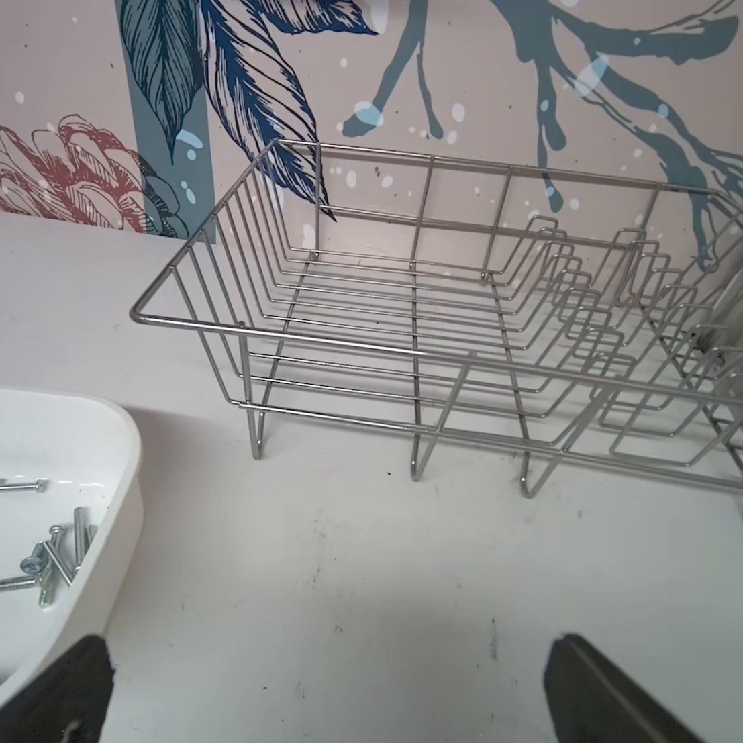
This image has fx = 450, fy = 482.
The screw at pixel [36, 484] lies ahead of the gripper tips, along the gripper axis, by 0.172 m.
To reach the screw at pixel [36, 484], the hand has to go left.
